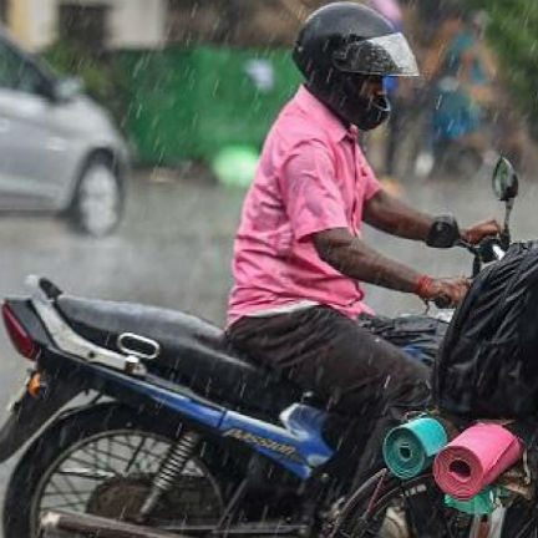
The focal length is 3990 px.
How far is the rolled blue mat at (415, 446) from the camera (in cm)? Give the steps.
Edges: (383, 462), (446, 431)
Real size ~ 16.3 cm
Size in pixels = sqrt((446 - 383)**2 + (462 - 431)**2) = 70 px
Depth = focal length * real size / size in pixels = 3990 * 16.3 / 70 = 929.1 cm
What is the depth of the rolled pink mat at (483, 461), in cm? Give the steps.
Edges: (439, 488), (511, 430)
Real size ~ 20.8 cm
Size in pixels = sqrt((511 - 439)**2 + (488 - 430)**2) = 92 px
Depth = focal length * real size / size in pixels = 3990 * 20.8 / 92 = 902.1 cm
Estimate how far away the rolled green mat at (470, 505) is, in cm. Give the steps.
Edges: (445, 503), (499, 493)
Real size ~ 12.5 cm
Size in pixels = sqrt((499 - 445)**2 + (503 - 493)**2) = 55 px
Depth = focal length * real size / size in pixels = 3990 * 12.5 / 55 = 906.8 cm
